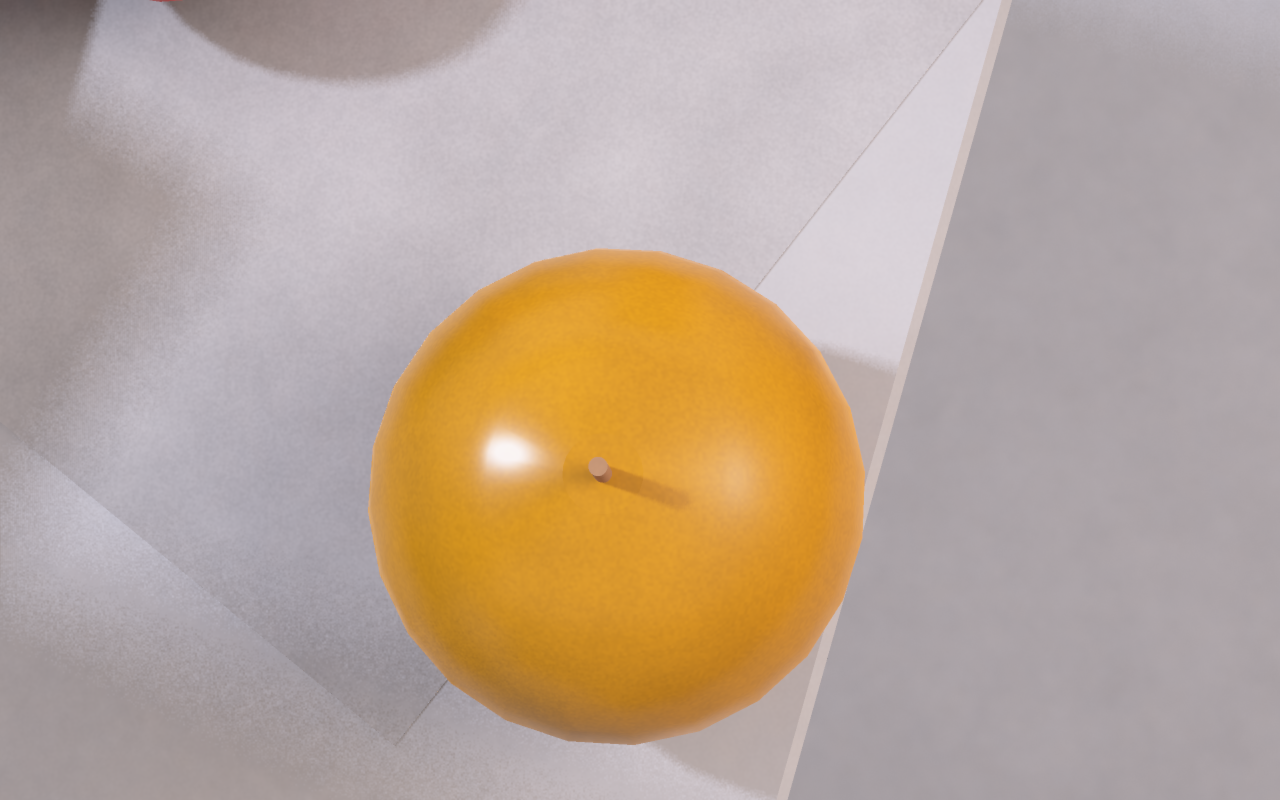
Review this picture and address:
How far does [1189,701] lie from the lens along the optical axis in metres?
1.195

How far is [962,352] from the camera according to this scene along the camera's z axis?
1.235m

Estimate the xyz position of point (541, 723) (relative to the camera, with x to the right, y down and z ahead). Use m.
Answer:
(-0.014, 0.048, 0.249)

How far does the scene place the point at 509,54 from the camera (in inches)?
12.31

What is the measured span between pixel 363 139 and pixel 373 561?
0.077 m

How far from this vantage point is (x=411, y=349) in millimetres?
306

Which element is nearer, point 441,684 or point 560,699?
point 560,699

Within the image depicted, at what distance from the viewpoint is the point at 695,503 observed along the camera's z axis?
23.1 cm

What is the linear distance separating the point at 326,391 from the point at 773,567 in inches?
4.14

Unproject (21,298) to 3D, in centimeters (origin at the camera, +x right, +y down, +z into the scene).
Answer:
(-11.3, -1.9, 31.0)

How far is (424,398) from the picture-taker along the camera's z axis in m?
0.244

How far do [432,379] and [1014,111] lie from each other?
3.539ft

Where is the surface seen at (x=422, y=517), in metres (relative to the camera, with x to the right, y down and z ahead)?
(-0.031, 0.017, 0.239)

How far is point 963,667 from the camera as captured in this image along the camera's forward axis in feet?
3.951

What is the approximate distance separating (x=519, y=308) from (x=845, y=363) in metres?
0.080

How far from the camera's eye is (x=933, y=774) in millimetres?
1195

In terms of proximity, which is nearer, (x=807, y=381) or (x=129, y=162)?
(x=807, y=381)

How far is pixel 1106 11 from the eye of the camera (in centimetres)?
126.4

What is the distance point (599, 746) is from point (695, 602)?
0.072 m

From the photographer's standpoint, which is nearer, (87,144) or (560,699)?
(560,699)

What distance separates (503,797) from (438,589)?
0.229 feet
